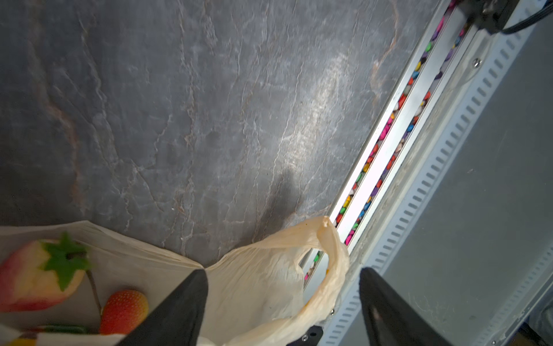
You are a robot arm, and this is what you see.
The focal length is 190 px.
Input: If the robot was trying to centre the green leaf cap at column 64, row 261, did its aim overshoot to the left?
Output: no
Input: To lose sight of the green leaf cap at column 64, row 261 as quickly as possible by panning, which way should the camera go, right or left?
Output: right
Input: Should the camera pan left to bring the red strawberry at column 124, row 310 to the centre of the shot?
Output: yes
